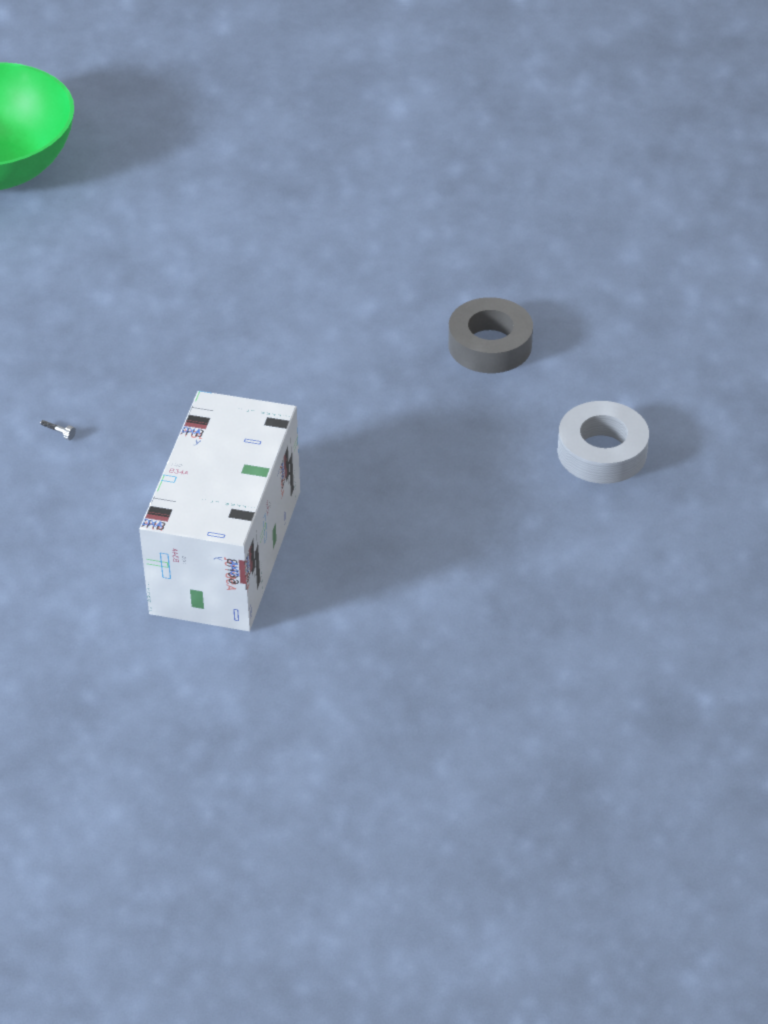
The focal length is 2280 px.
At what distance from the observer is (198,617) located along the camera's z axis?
141.9cm

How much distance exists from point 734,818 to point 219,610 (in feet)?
1.111

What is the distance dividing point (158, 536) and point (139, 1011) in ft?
0.960

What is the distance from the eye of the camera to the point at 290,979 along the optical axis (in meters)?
1.242

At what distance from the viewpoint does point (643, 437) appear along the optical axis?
1.511 meters

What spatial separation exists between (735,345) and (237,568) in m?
0.432

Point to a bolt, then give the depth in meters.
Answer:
[65,431], 1.532 meters

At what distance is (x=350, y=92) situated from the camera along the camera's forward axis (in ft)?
5.956

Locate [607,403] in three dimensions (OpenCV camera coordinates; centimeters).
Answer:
(15.0, -7.3, 153.4)

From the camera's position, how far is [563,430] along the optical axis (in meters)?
1.516

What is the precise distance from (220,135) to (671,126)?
0.352 metres

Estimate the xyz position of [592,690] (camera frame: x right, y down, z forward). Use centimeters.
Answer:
(12.7, 10.8, 138.4)

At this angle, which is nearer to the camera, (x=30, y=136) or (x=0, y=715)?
(x=0, y=715)

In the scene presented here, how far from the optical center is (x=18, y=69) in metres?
1.759

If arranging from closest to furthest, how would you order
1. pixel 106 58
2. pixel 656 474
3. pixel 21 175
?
pixel 656 474 < pixel 21 175 < pixel 106 58

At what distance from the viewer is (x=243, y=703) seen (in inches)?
54.24

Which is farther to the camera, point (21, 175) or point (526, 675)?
point (21, 175)

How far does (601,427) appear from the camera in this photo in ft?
5.033
